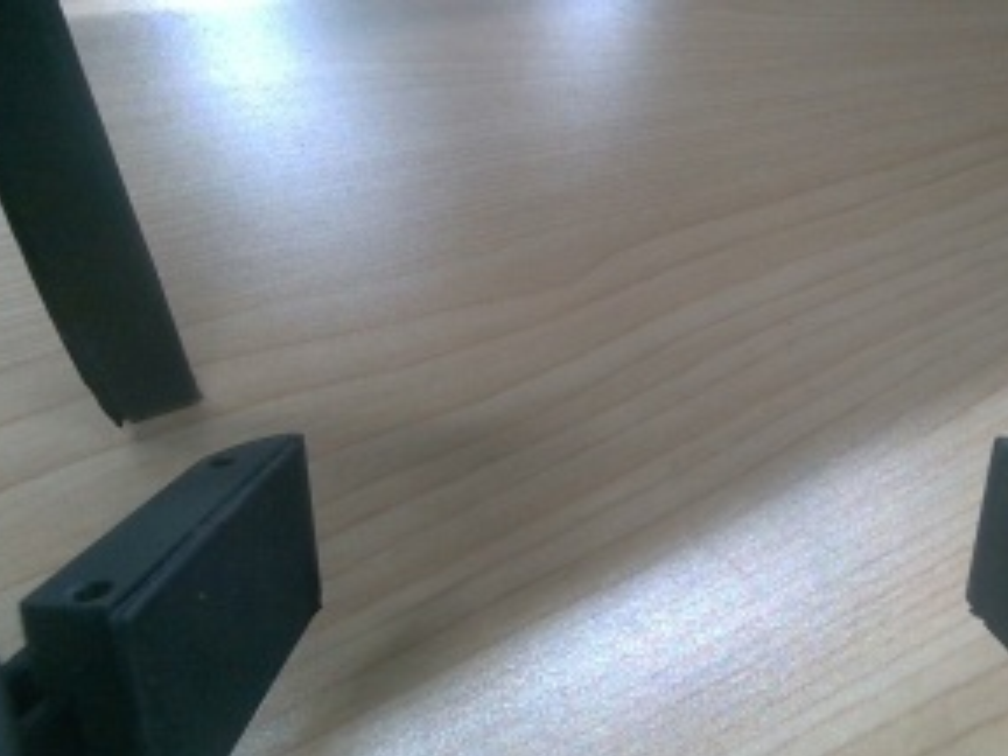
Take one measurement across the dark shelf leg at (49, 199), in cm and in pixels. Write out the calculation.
True span ≈ 1.4 cm
Edge pixels: (9, 219), (116, 167)
Apparent span = √((116 − 9)² + (219 − 167)²) = 119 px
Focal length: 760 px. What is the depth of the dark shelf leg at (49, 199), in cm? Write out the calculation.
Depth = focal length × true span ÷ apparent span = 760 × 1.4 ÷ 119 = 8.9 cm
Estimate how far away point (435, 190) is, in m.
0.188
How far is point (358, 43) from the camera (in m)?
0.229
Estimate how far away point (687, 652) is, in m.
0.121
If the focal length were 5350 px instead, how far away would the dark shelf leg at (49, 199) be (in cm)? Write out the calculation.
Depth = focal length × true span ÷ apparent span = 5350 × 1.4 ÷ 119 = 62.9 cm
